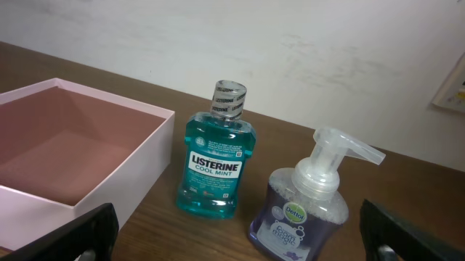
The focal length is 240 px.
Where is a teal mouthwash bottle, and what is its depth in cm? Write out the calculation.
Position in the image: (220, 135)
Endpoints: (184, 140), (250, 156)
Size in the image = √((250 − 184)² + (156 − 140)²) = 68 px
True size ≈ 7.3 cm
Distance = focal length × true size / size in the image = 240 × 7.3 / 68 = 25.8 cm
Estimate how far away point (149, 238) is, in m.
0.263
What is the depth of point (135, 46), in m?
0.620
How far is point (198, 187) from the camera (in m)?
0.275
